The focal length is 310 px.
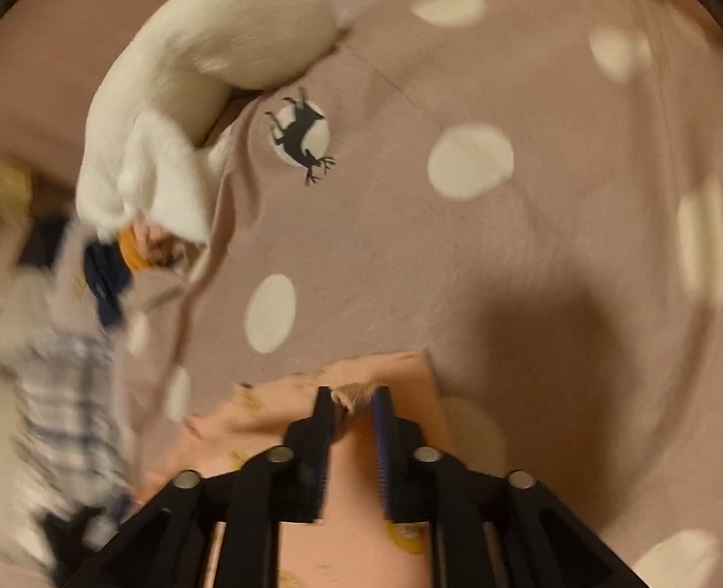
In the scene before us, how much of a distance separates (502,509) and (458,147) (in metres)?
0.20

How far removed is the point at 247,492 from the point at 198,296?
32.5 cm

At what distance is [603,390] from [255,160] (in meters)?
0.35

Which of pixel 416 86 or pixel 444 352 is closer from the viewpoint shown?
pixel 444 352

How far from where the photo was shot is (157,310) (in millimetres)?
359

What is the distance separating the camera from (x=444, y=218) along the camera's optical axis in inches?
7.12

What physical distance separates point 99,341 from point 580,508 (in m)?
0.94

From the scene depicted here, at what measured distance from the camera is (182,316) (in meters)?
0.33

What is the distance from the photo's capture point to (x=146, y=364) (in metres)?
0.35

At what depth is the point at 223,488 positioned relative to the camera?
6.6 centimetres

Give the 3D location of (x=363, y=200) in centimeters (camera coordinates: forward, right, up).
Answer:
(22.7, 0.1, 7.0)

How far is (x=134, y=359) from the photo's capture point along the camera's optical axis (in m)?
0.35

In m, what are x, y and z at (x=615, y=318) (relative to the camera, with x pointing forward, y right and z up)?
(0.106, 0.116, -0.009)

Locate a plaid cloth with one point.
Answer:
(72, 390)

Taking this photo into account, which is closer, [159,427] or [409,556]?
[409,556]

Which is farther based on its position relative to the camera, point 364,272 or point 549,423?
point 364,272

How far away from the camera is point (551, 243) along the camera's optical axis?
137 millimetres

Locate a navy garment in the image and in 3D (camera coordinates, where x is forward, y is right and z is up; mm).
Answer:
(107, 284), at (444, -483, 29)

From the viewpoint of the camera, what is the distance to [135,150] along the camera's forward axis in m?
0.26
